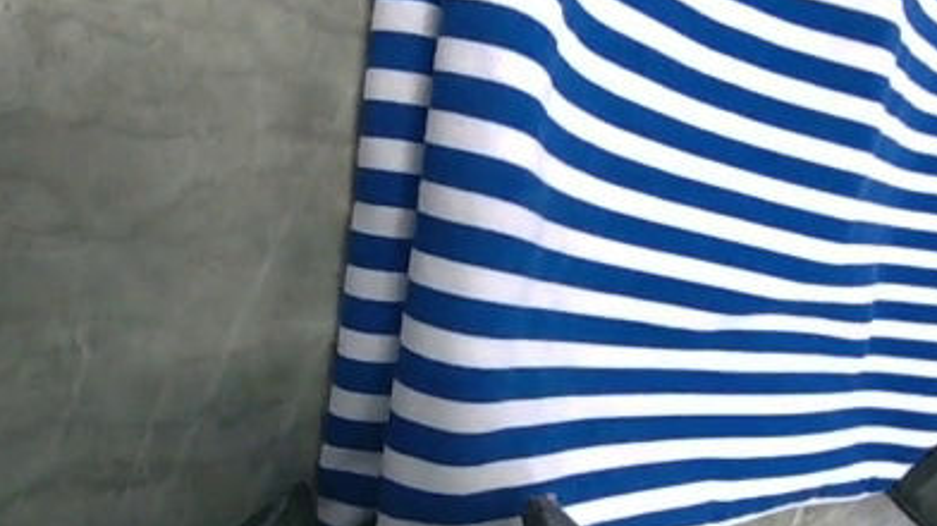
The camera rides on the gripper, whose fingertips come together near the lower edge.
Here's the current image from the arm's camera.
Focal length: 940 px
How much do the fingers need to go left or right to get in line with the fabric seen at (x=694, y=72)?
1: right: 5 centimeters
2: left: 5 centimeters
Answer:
1
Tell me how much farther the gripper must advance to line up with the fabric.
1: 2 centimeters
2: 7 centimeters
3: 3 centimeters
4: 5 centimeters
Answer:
2
